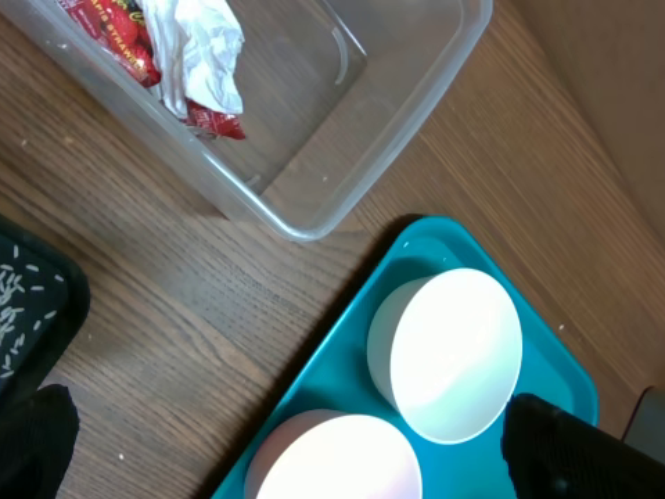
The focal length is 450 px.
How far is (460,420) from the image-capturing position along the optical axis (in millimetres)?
328

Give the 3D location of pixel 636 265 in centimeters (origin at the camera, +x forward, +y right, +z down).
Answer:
(51.2, 32.6, 1.7)

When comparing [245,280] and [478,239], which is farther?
[478,239]

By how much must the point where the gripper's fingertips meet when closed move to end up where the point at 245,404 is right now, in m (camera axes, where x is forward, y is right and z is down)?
(0.194, -0.047, 0.067)

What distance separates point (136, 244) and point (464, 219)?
259 millimetres

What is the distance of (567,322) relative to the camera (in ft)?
1.494

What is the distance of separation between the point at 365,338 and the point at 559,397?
23.6 centimetres

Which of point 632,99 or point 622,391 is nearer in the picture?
point 632,99

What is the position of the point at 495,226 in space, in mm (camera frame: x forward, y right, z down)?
(401, 139, -20)

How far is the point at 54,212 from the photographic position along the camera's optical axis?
230 millimetres

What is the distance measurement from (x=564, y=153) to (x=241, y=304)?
34.4 centimetres

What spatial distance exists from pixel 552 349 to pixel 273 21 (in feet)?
1.200

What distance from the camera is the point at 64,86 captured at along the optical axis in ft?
0.756

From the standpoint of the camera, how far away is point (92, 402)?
0.793 feet

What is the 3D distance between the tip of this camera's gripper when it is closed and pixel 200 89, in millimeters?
183

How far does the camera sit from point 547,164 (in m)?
0.434

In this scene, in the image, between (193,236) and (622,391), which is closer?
(193,236)

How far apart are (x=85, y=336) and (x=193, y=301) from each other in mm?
63

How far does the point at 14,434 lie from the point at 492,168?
1.284 feet

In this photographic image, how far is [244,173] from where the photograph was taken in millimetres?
284

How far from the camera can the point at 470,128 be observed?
0.383 meters

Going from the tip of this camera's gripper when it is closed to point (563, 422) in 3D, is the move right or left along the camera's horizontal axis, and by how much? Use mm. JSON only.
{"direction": "right", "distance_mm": 50}

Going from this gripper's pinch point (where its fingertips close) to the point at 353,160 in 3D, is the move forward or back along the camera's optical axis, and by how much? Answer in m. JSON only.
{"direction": "forward", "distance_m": 0.138}

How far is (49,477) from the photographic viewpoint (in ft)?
0.263

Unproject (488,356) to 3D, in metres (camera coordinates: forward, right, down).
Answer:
(0.351, 0.117, 0.081)

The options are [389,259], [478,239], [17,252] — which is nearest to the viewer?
[17,252]

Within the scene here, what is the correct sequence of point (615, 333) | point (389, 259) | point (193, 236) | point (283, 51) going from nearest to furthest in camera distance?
point (193, 236), point (283, 51), point (389, 259), point (615, 333)
